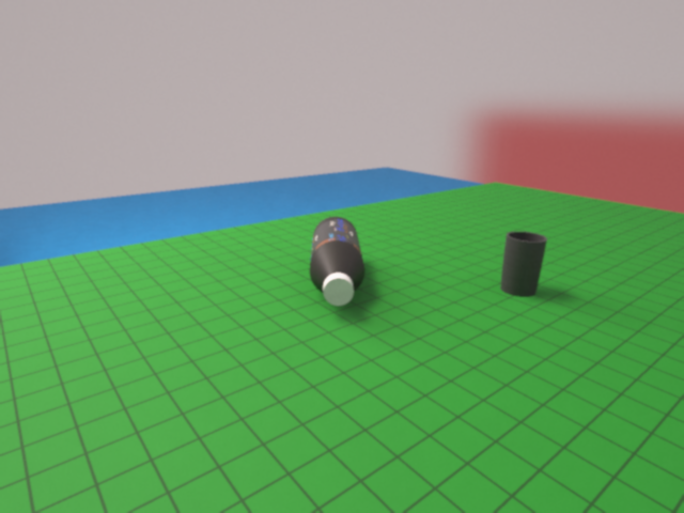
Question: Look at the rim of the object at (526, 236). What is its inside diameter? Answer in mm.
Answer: 38 millimetres

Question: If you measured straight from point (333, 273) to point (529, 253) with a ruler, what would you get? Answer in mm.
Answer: 219 millimetres

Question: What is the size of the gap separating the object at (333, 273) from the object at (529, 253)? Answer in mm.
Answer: 164 millimetres

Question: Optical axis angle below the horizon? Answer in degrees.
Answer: 19 degrees

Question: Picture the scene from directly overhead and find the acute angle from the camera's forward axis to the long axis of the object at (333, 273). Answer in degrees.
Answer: 2 degrees

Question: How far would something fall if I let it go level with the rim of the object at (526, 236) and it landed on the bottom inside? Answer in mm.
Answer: 62 millimetres

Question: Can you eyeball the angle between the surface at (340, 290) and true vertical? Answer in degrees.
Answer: 0 degrees

